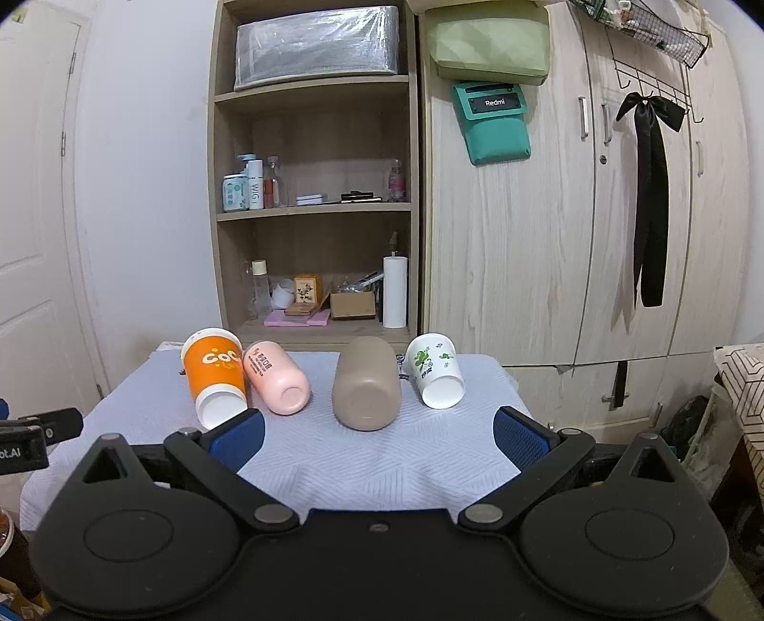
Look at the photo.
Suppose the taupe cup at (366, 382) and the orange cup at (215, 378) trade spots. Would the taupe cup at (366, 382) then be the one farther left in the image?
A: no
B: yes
B
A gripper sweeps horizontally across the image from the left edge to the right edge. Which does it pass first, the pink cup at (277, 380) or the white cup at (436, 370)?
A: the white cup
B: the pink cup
B
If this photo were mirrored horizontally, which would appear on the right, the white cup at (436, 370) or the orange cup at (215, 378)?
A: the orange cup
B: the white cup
A
